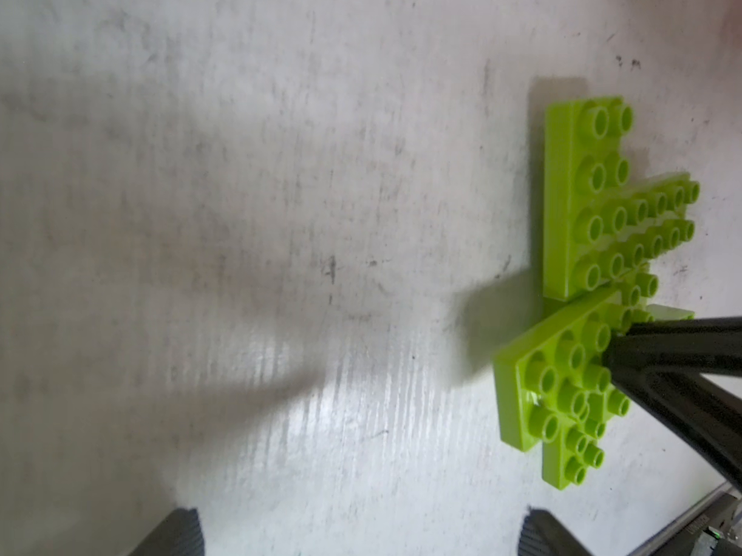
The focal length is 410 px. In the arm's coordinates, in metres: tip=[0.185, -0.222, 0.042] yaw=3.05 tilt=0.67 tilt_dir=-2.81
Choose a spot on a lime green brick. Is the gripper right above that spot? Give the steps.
Lime green brick: at (612, 224)
Going straight down, the gripper lands at: (301, 467)
Offset right in the image ≈ 0.109 m
Offset up in the image ≈ 0.063 m
Image right, in the arm's axes = (cos(yaw), sin(yaw)) = (cos(3.05), sin(3.05)) = (-0.996, 0.091)
Image up, in the arm's axes = (-sin(yaw), cos(yaw)) = (-0.091, -0.996)
Move = offset right × image right + offset up × image up = 0.109 × (-0.996, 0.091) + 0.063 × (-0.091, -0.996) = (-0.114, -0.053) m
Target = tip + move = (0.185, -0.222) + (-0.114, -0.053) = (0.071, -0.275) m
Length of the move = √((-0.114)² + (-0.053)²) = 0.126 m
Lined up (within 0.02 m)? 0.126 ≥ 0.02, so no
